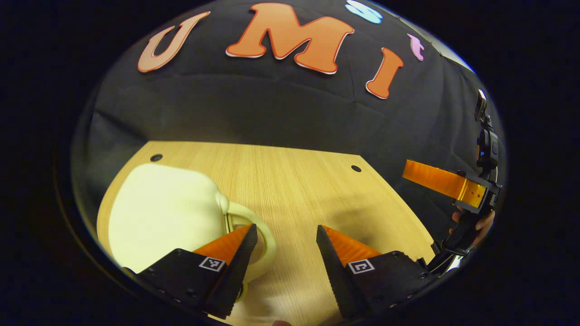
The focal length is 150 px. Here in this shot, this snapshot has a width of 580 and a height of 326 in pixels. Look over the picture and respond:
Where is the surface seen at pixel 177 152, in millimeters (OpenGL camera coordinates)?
(-507, 67, -507)

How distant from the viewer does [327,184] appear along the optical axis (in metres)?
0.553

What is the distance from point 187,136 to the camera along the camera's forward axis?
0.472 m

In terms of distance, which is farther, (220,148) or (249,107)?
(220,148)

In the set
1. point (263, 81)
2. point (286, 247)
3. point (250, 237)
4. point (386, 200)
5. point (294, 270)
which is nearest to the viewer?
point (250, 237)

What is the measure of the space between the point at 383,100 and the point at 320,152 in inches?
17.05

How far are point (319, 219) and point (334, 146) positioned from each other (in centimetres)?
44.2

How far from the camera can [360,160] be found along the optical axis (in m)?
0.771

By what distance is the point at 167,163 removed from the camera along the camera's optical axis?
439mm

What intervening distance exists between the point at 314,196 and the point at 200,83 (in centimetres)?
58.8

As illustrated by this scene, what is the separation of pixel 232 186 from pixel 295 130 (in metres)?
0.350

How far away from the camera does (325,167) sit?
647 mm

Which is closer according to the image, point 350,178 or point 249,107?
point 249,107

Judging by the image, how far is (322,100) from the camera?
48.6 centimetres

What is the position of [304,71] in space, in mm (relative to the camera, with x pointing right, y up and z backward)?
(48, 351, -382)

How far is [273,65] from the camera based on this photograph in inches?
13.73

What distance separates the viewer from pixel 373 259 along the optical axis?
6.1 centimetres

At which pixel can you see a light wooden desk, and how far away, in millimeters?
(294, 181), 532 millimeters
